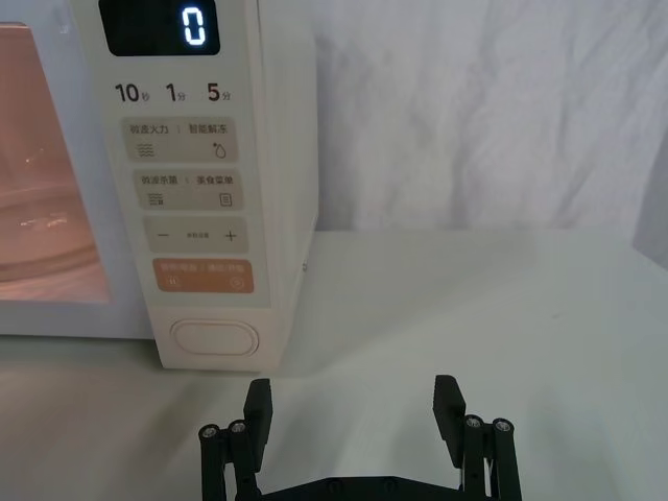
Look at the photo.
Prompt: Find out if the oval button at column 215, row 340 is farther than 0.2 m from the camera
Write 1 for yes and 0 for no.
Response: 1

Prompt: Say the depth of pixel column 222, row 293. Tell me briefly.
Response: 0.247 m or so.

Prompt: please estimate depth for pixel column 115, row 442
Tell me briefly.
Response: 0.242 m or so.

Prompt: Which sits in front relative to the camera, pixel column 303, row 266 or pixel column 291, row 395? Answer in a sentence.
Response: The closer one is pixel column 291, row 395.

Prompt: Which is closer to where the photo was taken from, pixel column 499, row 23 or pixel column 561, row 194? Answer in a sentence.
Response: That's pixel column 499, row 23.

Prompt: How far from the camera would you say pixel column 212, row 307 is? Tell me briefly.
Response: About 0.252 m.

